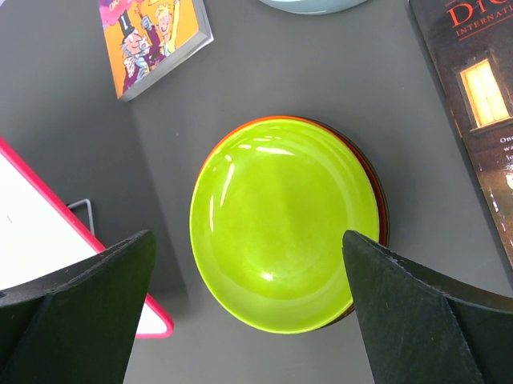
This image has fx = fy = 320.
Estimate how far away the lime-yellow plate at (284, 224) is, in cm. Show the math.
True span ≈ 15.1 cm
Opposite edges: (235, 316), (334, 130)
Apparent span = √((334 - 235)² + (316 - 130)²) = 211 px
Depth = focal length × true span / apparent span = 320 × 15.1 / 211 = 22.9 cm
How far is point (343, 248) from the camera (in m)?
0.150
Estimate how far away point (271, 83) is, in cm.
25.8
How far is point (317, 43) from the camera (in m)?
0.238
